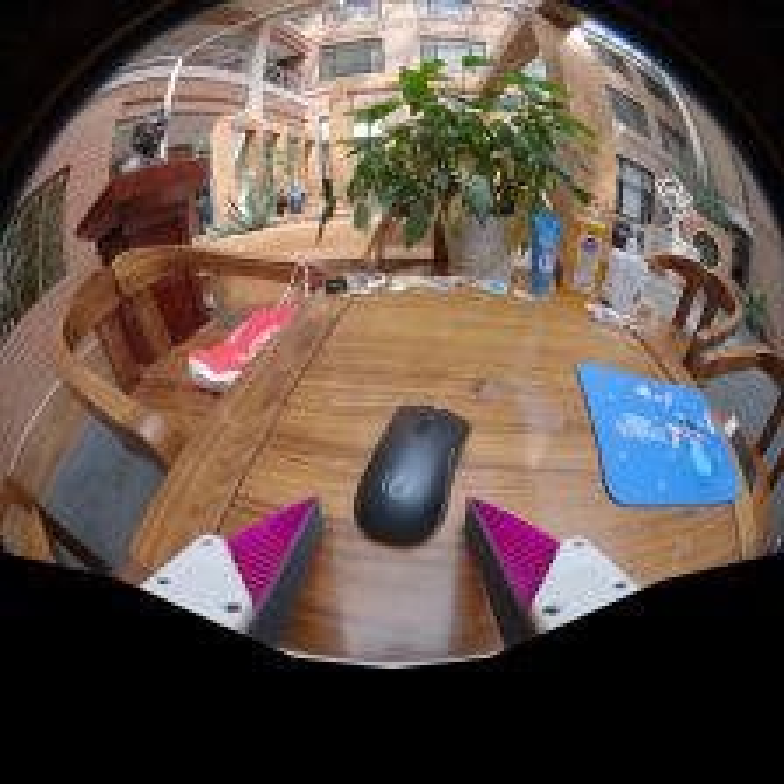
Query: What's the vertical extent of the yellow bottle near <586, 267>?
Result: 6 inches
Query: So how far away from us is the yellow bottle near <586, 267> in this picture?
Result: 18 inches
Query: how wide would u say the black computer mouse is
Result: 2 inches
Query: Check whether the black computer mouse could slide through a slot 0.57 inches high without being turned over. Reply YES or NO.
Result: NO
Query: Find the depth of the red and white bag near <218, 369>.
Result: 21 inches
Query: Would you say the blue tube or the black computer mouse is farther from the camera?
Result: the blue tube
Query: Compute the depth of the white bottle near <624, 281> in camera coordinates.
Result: 18 inches
